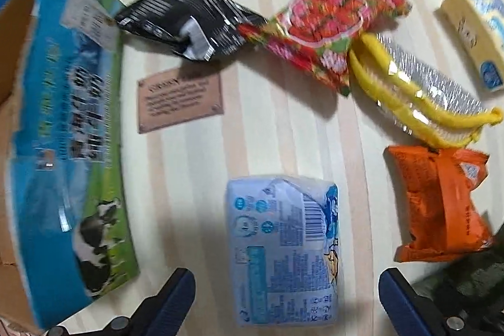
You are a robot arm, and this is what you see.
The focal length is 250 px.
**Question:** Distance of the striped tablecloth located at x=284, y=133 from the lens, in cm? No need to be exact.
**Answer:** ~16 cm

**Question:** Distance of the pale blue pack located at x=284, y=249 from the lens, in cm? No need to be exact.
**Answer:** ~15 cm

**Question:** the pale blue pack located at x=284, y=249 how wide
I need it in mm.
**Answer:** ~68 mm

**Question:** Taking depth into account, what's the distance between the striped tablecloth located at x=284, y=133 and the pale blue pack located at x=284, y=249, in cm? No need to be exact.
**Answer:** ~7 cm

